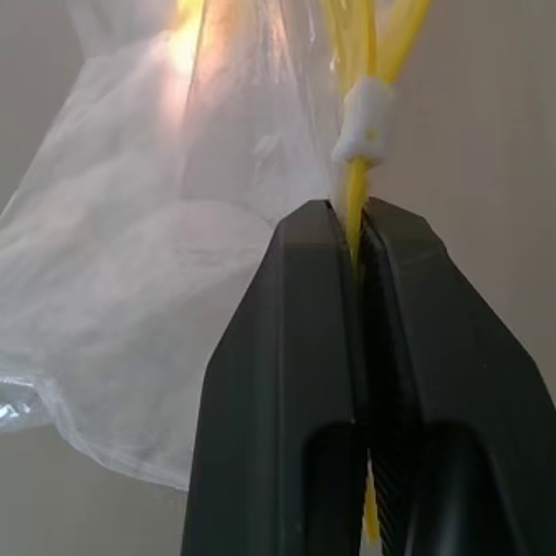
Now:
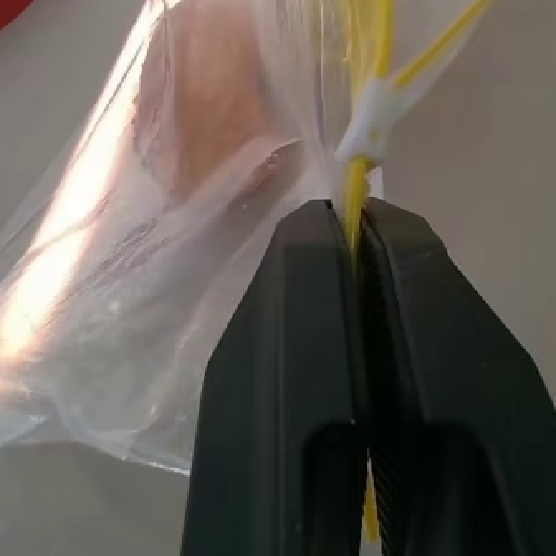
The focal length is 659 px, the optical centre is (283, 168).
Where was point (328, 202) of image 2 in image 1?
on the gripper
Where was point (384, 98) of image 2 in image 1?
moved
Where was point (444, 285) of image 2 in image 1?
on the gripper
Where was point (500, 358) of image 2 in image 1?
on the gripper
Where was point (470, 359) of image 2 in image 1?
on the gripper
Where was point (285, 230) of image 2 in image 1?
on the gripper
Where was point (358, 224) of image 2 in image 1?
on the gripper
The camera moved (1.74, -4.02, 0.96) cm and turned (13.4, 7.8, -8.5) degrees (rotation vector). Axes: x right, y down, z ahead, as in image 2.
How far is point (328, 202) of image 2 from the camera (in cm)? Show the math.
In image 1: it moves with the camera, so can't triangulate
Depth by eye ≈ 8.7 cm
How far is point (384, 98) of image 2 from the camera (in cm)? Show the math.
In image 1: it moved, so can't triangulate
Depth by eye ≈ 8.9 cm
